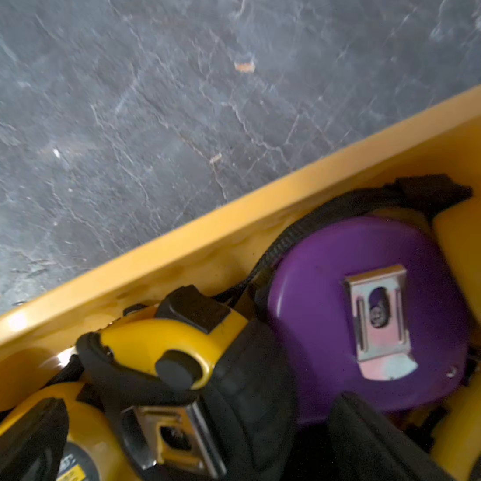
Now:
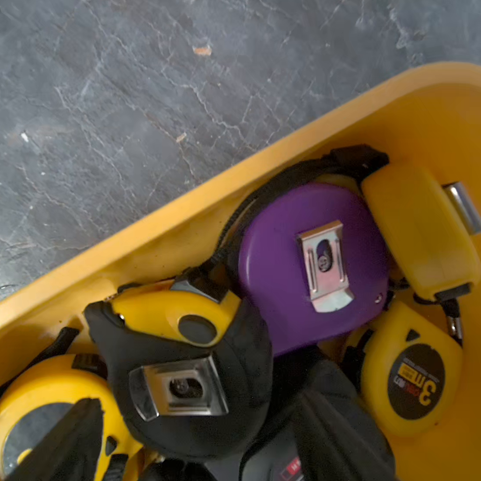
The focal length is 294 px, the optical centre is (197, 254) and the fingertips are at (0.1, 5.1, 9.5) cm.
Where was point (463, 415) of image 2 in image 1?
out of view
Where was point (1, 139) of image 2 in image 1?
[34, 154]
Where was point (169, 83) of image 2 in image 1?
[206, 101]
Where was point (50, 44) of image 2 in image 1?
[90, 62]
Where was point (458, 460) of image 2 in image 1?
out of view
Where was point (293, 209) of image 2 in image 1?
[341, 245]
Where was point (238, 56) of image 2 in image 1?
[285, 72]
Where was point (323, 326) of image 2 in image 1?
[372, 397]
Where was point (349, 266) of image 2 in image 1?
[413, 324]
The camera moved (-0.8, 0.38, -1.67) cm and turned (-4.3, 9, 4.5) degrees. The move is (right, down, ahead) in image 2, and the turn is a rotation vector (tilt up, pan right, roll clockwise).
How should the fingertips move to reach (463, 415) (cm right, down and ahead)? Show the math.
Match in image 1: out of view, so can't triangulate
Depth: about 14.2 cm
Right of the camera: about 12.9 cm
Down from the camera: about 7.3 cm
From the fingertips = (right, down, depth) - fingertips = (12.9, 7.3, 14.2) - (0.1, 5.1, 9.5) = (12.8, 2.2, 4.7) cm
Between the fingers? no
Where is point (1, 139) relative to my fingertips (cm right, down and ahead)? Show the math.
Match in image 1: (34, 154)
Lens distortion: small
Corrected for the turn = (34, 154) rotated by (4.3, -9, -4.5) degrees = (-49, 133)
Disparity in x = -49 - 1 = -50 px
Pixels from centre = -49 - 197 = -246 px
Depth = (focal length * move right - pixels from centre * move ahead) / disparity = (294 * (-0.8) - (-246) * (-1.67)) / (-50) = (-235.2 - 410.82) / (-50) = -646.02 / (-50) = 12.9 cm
Right of the camera: about -8.6 cm
Down from the camera: about -4.7 cm
From the fingertips = (right, down, depth) - fingertips = (-8.6, -4.7, 12.9) - (0.1, 5.1, 9.5) = (-8.7, -9.8, 3.4) cm
Between the fingers? no
